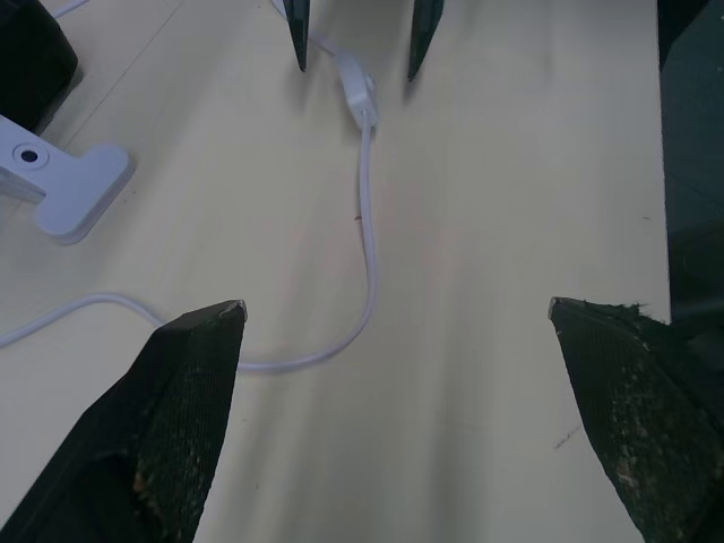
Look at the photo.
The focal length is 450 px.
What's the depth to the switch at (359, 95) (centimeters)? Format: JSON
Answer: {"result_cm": 26.5}
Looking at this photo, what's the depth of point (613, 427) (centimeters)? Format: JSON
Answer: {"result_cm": 7.7}
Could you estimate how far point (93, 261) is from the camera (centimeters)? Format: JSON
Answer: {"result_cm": 26.0}
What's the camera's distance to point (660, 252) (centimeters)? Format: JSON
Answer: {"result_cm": 23.1}
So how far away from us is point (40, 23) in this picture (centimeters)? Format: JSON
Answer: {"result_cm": 30.2}
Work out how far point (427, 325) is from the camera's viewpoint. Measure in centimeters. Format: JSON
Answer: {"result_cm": 22.2}
